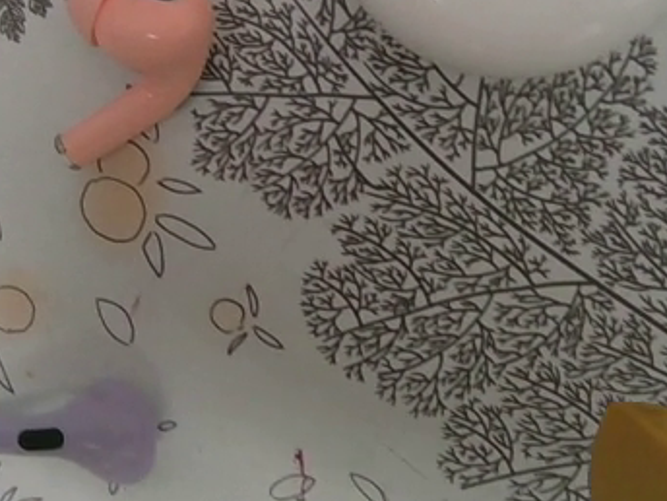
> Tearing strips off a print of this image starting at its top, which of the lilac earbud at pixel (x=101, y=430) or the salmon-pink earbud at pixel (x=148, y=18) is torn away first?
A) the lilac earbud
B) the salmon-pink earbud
B)
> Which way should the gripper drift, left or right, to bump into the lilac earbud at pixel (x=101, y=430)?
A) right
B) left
B)
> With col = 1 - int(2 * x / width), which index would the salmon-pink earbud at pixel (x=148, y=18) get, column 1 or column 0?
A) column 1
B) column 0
A)
